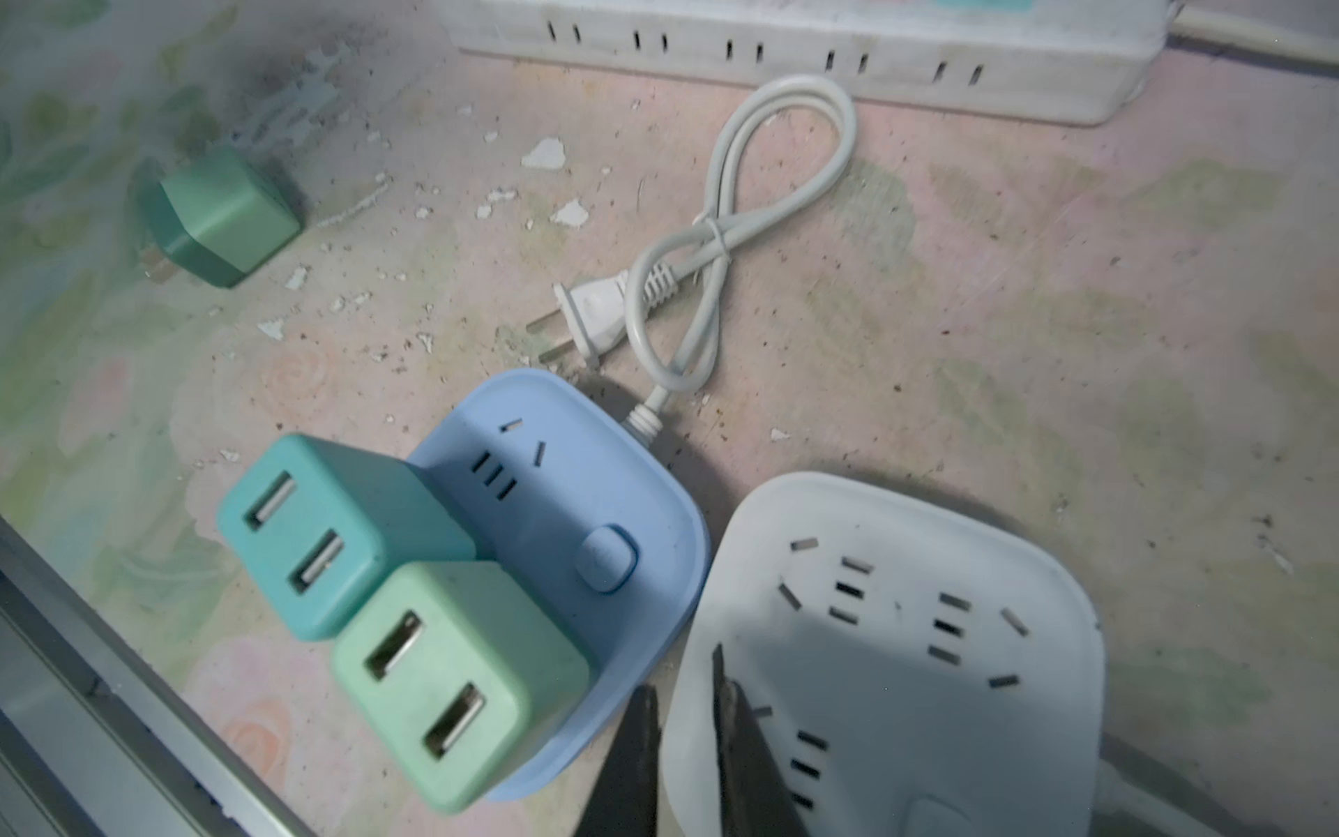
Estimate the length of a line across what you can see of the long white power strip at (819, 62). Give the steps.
Actual size ~ 23.6 cm
Opposite edges: (558, 62), (1151, 62)
Size in pixels = 1151 - 558 = 593 px
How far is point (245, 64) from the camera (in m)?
0.264
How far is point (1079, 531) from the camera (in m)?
0.150
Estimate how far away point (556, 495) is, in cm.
14.2
